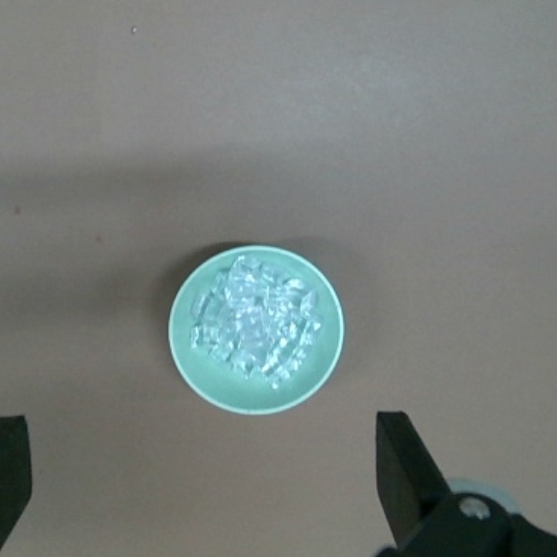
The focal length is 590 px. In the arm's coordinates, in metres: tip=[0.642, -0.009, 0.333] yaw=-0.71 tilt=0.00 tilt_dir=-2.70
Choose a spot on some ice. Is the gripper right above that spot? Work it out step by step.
Ice: at (257, 317)
Where the gripper would land: (225, 234)
Offset right in the picture: about 0.025 m
Offset up in the picture: about -0.066 m
Picture right, in the arm's axes = (cos(yaw), sin(yaw)) = (cos(-0.71), sin(-0.71)) = (0.758, -0.652)
Picture up, in the arm's axes = (-sin(yaw), cos(yaw)) = (0.652, 0.758)
Move = offset right * picture right + offset up * picture up = 0.025 * (0.758, -0.652) + (-0.066) * (0.652, 0.758) = (-0.024, -0.066) m
Target = tip + move = (0.642, -0.009) + (-0.024, -0.066) = (0.618, -0.075) m
Length of the move = sqrt((-0.024)^2 + (-0.066)^2) = 0.070 m
Lined up (within 0.02 m)? 0.070 >= 0.02, so no
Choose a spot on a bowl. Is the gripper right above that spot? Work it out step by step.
Bowl: at (243, 396)
Where the gripper would land: (225, 234)
Offset right in the picture: about 0.012 m
Offset up in the picture: about -0.129 m
Picture right, in the arm's axes = (cos(yaw), sin(yaw)) = (cos(-0.71), sin(-0.71)) = (0.758, -0.652)
Picture up, in the arm's axes = (-sin(yaw), cos(yaw)) = (0.652, 0.758)
Move = offset right * picture right + offset up * picture up = 0.012 * (0.758, -0.652) + (-0.129) * (0.652, 0.758) = (-0.075, -0.106) m
Target = tip + move = (0.642, -0.009) + (-0.075, -0.106) = (0.567, -0.115) m
Length of the move = sqrt((-0.075)^2 + (-0.106)^2) = 0.130 m
Lined up (within 0.02 m)? 0.130 >= 0.02, so no
